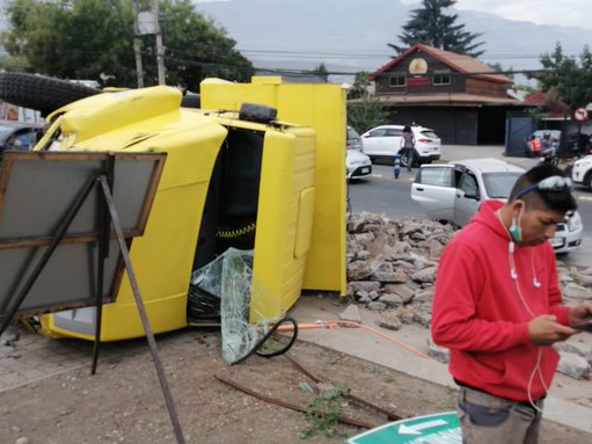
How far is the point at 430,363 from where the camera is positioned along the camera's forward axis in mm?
5179

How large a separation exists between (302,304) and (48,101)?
335 centimetres

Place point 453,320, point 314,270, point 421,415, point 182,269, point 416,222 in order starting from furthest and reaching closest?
1. point 416,222
2. point 314,270
3. point 182,269
4. point 421,415
5. point 453,320

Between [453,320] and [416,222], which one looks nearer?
[453,320]

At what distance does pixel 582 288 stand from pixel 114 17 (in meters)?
36.2

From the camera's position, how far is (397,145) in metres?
25.5

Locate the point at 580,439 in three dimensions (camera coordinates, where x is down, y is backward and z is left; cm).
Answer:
(138, -387, -181)

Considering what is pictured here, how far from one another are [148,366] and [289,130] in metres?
2.42

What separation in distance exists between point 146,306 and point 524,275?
141 inches

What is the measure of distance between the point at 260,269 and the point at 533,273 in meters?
3.39

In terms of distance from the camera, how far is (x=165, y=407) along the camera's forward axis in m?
4.32

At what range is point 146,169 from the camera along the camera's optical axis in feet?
13.1

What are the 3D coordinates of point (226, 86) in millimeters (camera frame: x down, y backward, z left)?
(-1523, -7071, 778)

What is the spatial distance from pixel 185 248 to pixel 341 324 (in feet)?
5.72

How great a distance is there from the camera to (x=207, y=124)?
17.9ft

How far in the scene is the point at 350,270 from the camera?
750 cm

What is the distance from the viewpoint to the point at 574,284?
8.35 m

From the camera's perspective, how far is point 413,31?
74693mm

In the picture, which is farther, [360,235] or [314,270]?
[360,235]

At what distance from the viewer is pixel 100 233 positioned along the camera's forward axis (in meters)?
3.98

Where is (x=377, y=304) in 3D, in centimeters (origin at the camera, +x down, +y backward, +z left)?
(93, -701, -92)

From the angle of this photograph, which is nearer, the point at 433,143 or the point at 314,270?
the point at 314,270

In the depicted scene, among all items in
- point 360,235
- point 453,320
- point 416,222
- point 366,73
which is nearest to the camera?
point 453,320
